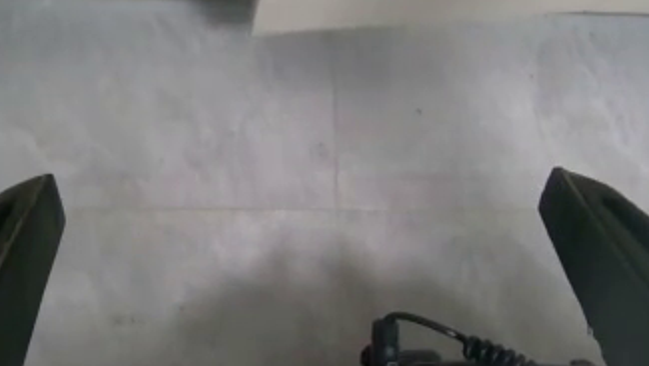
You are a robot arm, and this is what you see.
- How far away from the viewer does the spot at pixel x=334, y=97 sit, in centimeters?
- About 82.5 cm
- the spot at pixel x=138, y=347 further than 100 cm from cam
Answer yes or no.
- No
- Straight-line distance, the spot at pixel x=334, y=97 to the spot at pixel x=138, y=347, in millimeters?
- About 382 mm
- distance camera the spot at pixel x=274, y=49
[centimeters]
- About 82.2 cm
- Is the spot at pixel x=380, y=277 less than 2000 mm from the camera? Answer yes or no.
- Yes
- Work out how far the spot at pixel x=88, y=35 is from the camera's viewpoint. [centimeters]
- About 77.5 cm
